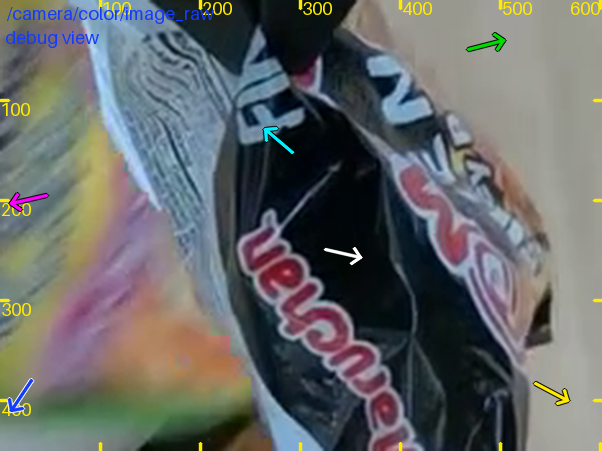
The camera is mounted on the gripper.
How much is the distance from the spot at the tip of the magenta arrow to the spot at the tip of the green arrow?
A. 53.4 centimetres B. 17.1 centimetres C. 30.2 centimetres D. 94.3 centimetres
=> B
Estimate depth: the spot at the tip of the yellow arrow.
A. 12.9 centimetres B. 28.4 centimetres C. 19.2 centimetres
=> B
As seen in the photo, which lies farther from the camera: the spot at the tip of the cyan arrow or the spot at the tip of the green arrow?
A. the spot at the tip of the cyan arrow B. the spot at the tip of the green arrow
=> B
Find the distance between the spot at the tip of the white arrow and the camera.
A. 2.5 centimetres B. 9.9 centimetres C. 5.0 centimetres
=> B
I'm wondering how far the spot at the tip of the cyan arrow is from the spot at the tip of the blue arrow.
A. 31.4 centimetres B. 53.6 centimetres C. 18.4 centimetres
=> C
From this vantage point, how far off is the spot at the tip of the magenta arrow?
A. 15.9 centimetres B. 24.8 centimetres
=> B
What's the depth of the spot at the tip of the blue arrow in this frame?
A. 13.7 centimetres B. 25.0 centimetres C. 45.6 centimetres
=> B
